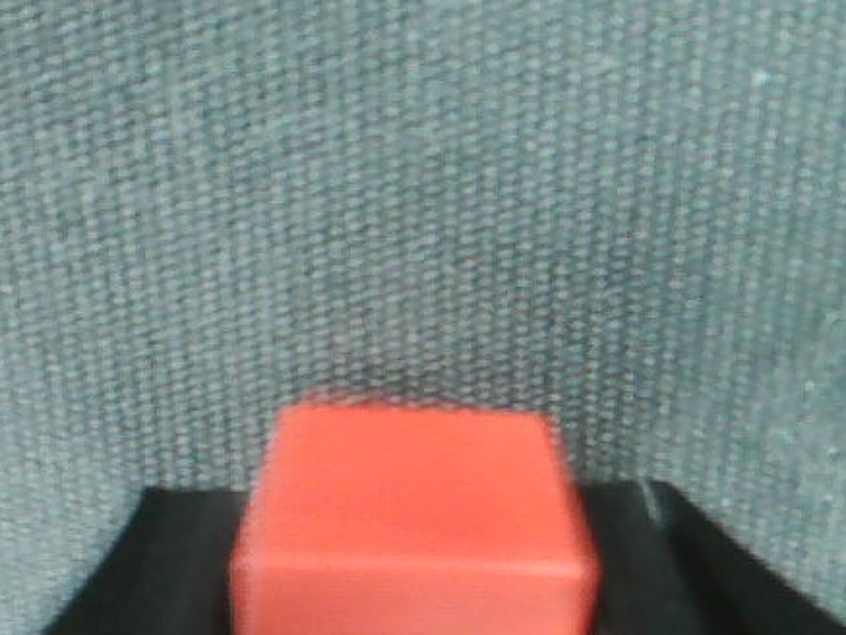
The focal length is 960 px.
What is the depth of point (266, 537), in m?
0.085
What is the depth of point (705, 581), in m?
0.087
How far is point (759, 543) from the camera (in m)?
0.126
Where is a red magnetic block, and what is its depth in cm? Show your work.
Pixel: (417, 572)
Edges: (235, 595), (595, 595)
Size in pixels = 595 - 235 = 360 px
Physical size ~ 3.2 cm
Distance = focal length * physical size / size in pixels = 960 * 3.2 / 360 = 8.5 cm
